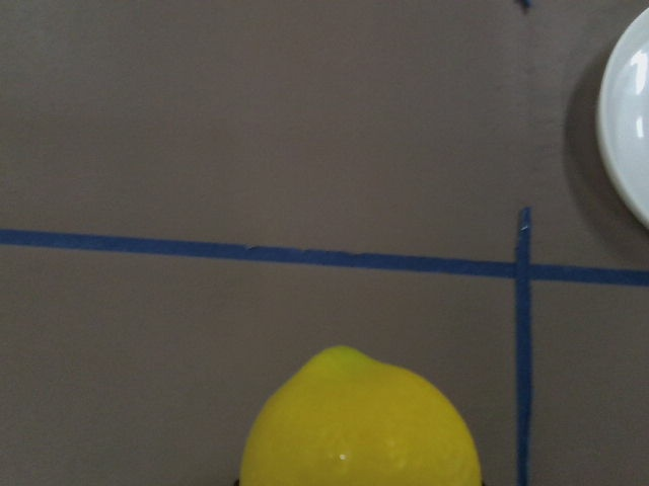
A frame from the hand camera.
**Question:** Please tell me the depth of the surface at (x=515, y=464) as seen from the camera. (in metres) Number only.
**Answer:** 0.272

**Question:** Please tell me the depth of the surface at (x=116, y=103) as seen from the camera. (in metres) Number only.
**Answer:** 0.298

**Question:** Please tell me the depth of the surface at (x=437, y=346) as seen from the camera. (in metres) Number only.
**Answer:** 0.280

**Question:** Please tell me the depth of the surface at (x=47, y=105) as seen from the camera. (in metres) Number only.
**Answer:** 0.298

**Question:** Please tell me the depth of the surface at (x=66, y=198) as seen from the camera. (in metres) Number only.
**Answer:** 0.292

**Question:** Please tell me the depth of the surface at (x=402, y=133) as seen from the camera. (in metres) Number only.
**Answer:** 0.294

